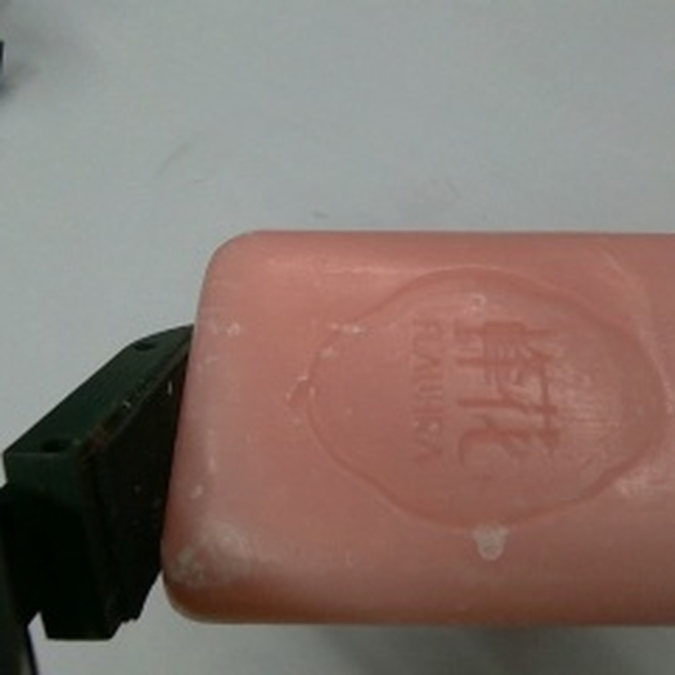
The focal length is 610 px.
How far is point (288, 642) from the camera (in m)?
0.144
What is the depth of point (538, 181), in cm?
20.4
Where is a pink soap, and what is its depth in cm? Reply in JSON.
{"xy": [476, 448], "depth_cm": 7.1}
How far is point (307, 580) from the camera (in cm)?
6.6
